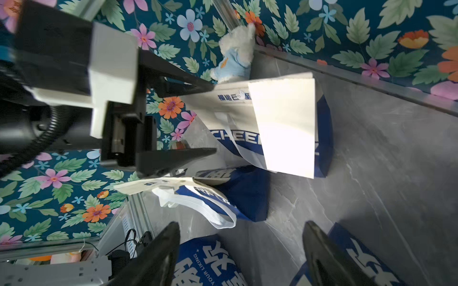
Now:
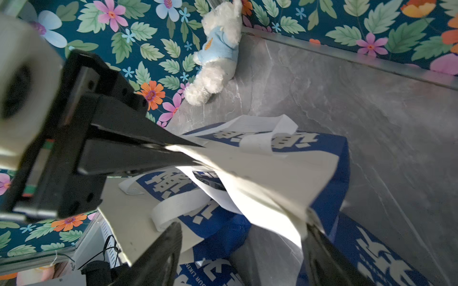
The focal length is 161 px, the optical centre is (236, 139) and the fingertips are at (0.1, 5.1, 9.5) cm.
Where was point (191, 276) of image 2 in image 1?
[200, 270]
